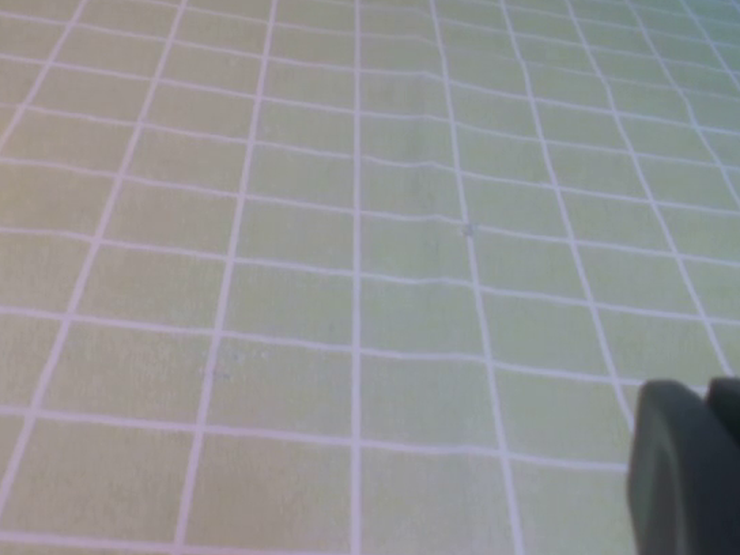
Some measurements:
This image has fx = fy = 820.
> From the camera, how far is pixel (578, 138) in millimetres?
480 millimetres
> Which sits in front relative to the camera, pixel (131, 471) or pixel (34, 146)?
pixel (131, 471)
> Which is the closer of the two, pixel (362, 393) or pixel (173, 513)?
pixel (173, 513)
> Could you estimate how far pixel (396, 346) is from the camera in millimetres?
344 millimetres
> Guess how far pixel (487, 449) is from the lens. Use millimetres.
312 millimetres
